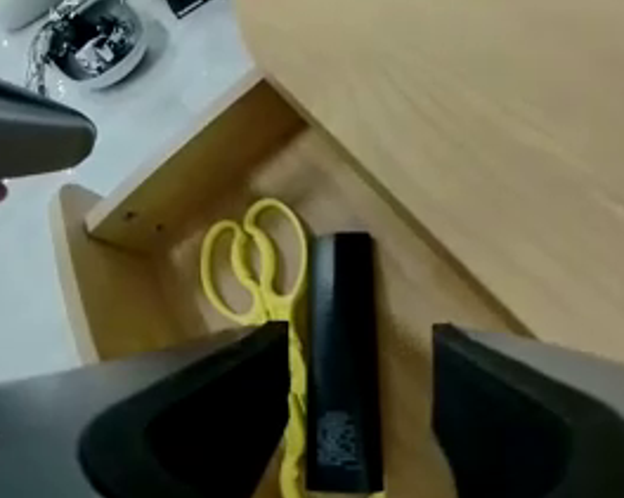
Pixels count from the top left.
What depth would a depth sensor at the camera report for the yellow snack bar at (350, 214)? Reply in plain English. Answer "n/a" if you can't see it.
n/a
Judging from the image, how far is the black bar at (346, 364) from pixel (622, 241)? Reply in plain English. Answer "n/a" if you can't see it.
~16 centimeters
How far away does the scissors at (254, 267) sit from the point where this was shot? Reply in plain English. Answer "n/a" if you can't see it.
It's roughly 26 centimeters from the lens.
